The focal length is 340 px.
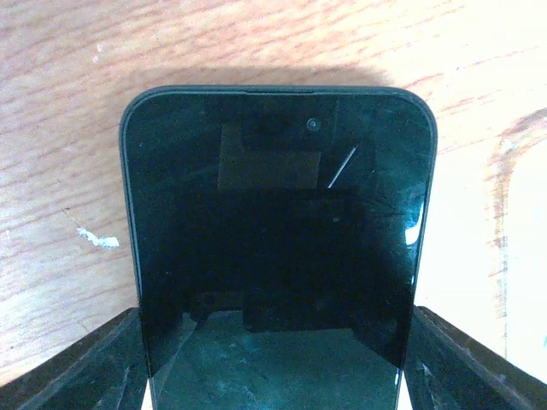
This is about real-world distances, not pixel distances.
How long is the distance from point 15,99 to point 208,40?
4.9cm

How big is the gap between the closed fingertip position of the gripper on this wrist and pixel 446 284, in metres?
0.051

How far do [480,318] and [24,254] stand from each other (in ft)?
0.436

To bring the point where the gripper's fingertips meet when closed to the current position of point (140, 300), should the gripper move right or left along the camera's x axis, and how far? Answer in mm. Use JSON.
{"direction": "left", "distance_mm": 34}

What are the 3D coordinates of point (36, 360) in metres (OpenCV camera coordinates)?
(-0.071, 0.046, 0.099)

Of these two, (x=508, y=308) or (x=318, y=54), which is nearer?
(x=318, y=54)

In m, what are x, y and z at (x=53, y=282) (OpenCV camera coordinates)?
(-0.061, 0.021, 0.093)

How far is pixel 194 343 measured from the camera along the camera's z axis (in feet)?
0.284

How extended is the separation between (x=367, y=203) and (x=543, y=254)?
5.9cm

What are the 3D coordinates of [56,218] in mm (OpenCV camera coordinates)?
(-57, 3, 88)

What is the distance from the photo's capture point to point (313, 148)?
76 millimetres

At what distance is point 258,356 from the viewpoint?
8.8 centimetres

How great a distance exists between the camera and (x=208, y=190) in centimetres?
7.7

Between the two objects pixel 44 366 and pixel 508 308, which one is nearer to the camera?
pixel 44 366

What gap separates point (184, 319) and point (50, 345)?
0.047 meters

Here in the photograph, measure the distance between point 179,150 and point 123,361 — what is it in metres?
0.045

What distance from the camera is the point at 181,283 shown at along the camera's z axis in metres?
0.082

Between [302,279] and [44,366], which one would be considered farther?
[302,279]

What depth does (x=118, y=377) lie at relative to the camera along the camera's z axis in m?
0.065

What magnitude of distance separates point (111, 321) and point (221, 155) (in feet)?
0.154

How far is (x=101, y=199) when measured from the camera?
0.087 metres

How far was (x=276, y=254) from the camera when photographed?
81 millimetres

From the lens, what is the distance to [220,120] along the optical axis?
7.3 cm

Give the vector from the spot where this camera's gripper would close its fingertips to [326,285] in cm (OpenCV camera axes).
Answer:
(1.3, -1.5, -1.1)
